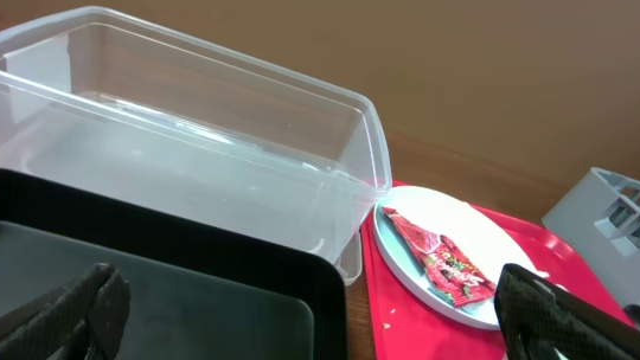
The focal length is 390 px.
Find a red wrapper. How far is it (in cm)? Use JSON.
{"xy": [466, 288], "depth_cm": 33.0}
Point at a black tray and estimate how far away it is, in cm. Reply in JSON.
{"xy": [238, 299], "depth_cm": 28.1}
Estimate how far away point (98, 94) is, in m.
0.425
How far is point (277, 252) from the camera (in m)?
0.283
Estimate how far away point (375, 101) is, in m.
0.627
